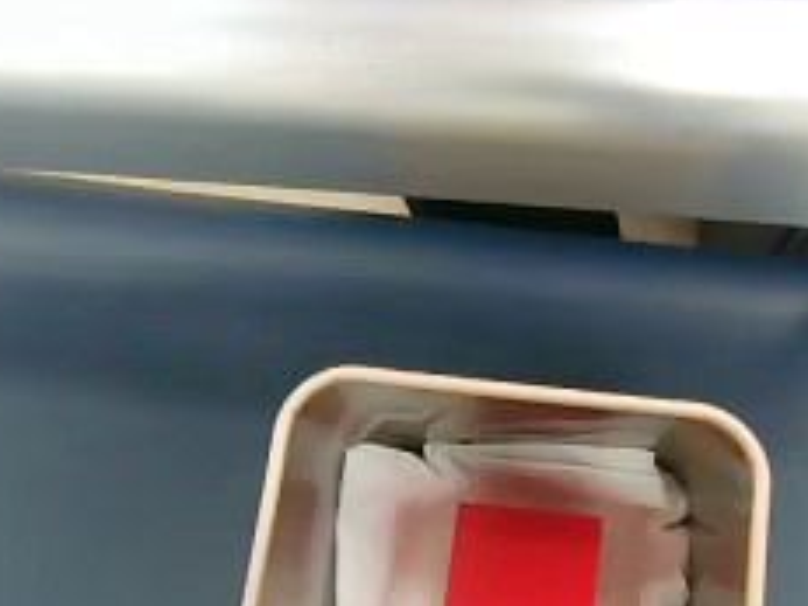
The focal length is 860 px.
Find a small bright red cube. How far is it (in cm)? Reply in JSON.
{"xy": [526, 565], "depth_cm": 16.9}
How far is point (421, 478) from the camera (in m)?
0.17
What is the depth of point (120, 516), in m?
0.21
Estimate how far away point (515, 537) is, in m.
0.17
